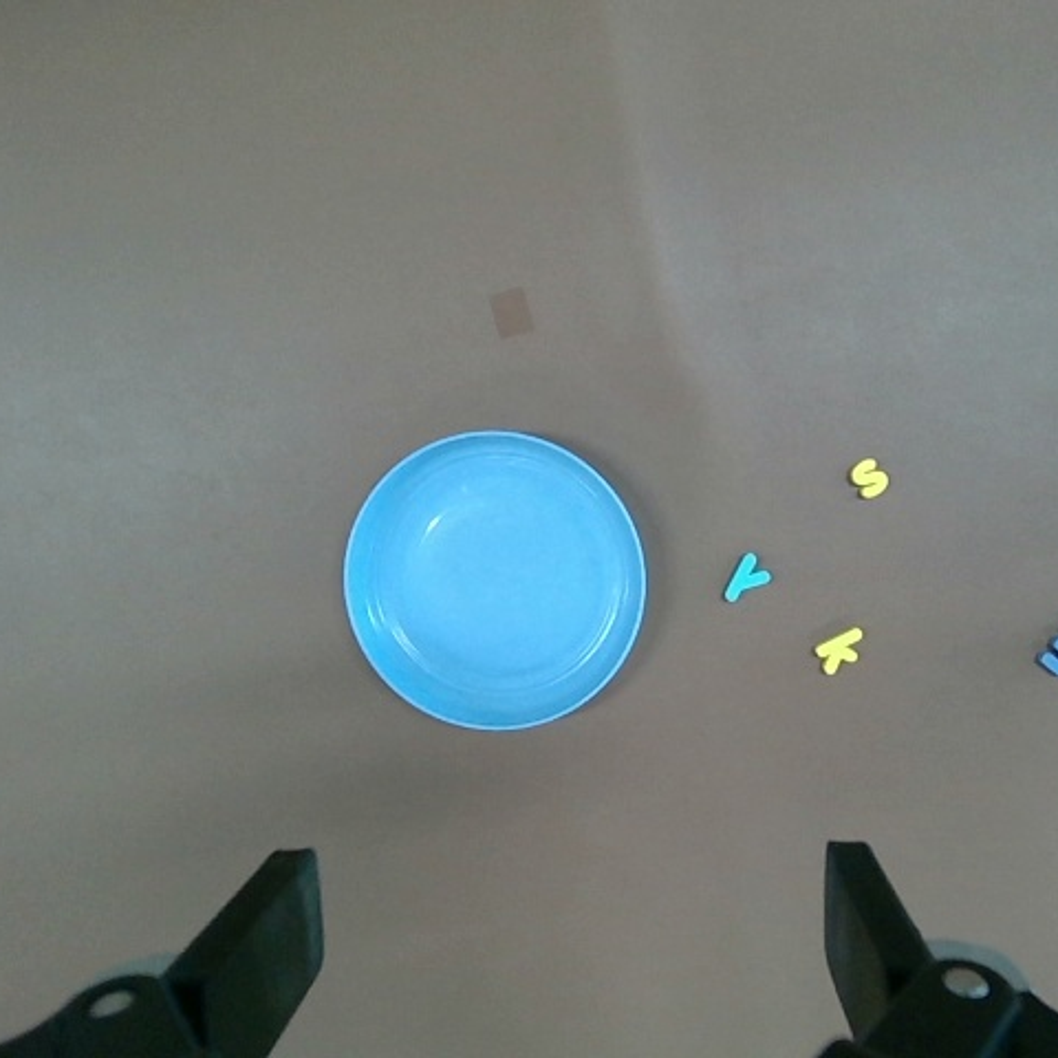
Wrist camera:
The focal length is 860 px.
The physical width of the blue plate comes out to 200 mm.
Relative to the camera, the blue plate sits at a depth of 578 mm.
